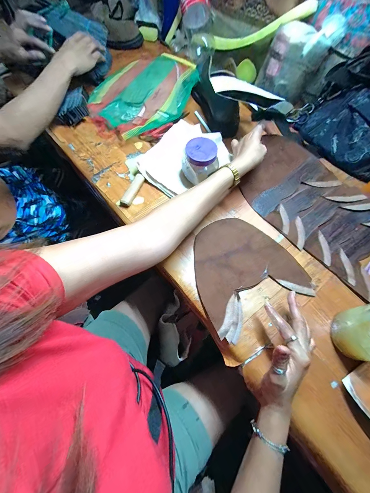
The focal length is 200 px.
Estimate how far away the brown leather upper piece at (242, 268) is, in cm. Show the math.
Edges: (195, 238), (315, 294)
Real span ≈ 27.1 cm
Span in pixels = √((315 - 195)² + (294 - 238)²) = 132 px
Distance from the camera = focal length · real span / span in pixels = 200 · 27.1 / 132 = 41.1 cm
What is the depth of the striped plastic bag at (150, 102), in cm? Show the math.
Edges: (91, 116), (199, 74)
Real span ≈ 35.7 cm
Span in pixels = √((199 - 91)² + (116 - 74)²) = 116 px
Distance from the camera = focal length · real span / span in pixels = 200 · 35.7 / 116 = 61.6 cm
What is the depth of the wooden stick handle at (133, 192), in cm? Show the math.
Edges: (142, 174), (122, 206)
Real span ≈ 9.0 cm
Span in pixels = √((142 - 122)² + (206 - 174)²) = 38 px
Distance from the camera = focal length · real span / span in pixels = 200 · 9.0 / 38 = 47.4 cm
